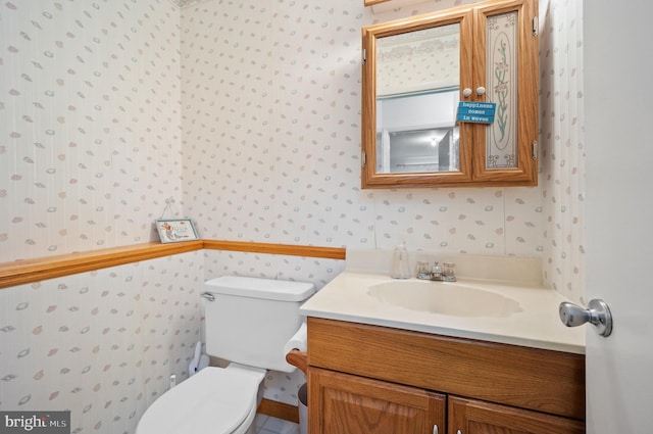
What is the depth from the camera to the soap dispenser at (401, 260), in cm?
119.5
